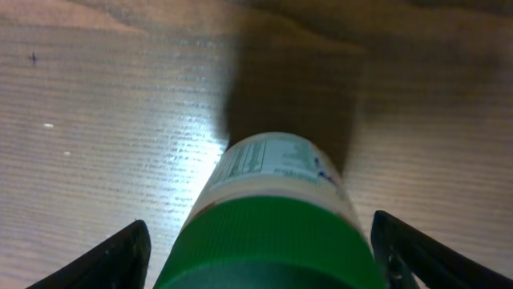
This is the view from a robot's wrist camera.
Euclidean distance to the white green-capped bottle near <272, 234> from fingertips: 3.3 centimetres
